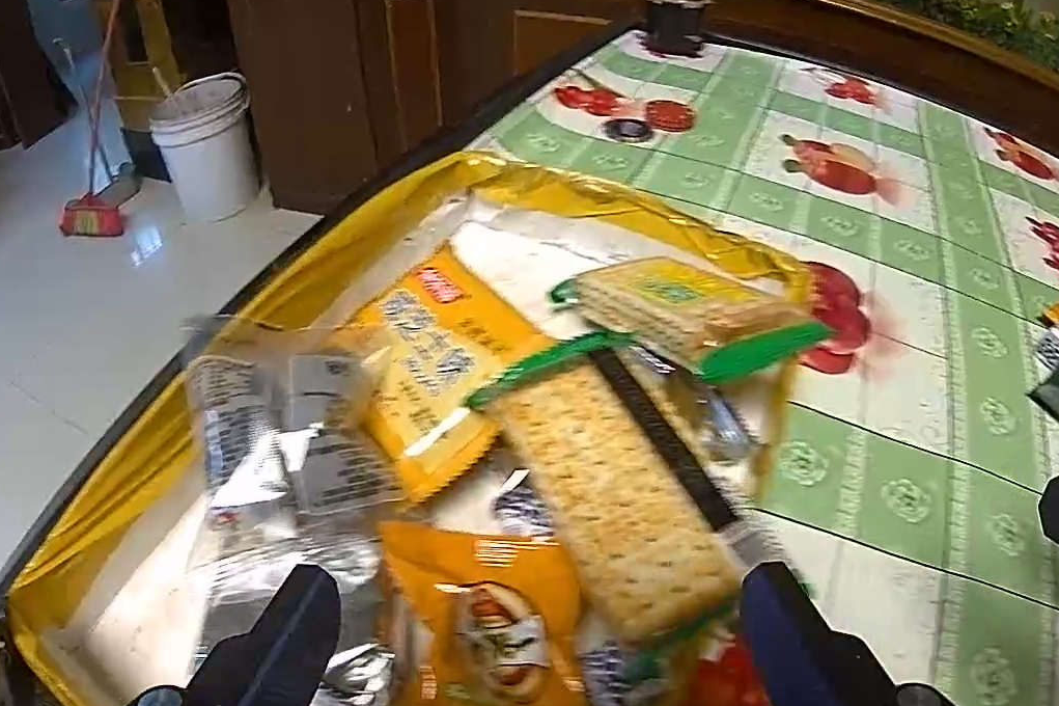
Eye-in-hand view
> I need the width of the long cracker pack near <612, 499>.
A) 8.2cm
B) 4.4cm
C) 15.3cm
B)
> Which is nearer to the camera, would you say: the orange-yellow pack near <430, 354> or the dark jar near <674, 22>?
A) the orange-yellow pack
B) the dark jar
A)
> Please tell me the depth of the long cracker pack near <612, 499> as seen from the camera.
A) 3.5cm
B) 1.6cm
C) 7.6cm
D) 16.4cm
D)
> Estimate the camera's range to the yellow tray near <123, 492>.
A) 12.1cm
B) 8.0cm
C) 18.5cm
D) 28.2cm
C)
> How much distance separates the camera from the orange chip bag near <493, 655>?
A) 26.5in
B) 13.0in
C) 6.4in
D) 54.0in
C)
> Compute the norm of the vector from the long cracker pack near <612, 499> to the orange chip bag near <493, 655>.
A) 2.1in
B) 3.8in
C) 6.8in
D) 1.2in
A)
